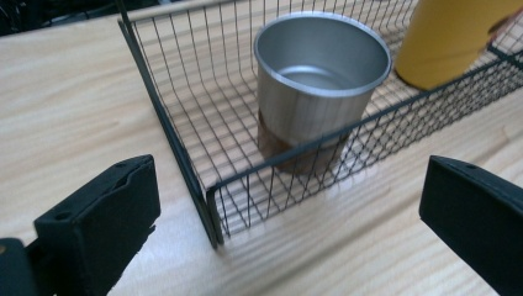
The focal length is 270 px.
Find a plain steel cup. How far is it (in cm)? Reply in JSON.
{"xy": [322, 54], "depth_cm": 19.5}
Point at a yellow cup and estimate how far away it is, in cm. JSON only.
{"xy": [453, 26], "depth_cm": 20.5}
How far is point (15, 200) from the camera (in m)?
0.182
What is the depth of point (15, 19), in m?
1.172
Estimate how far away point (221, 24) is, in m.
0.320
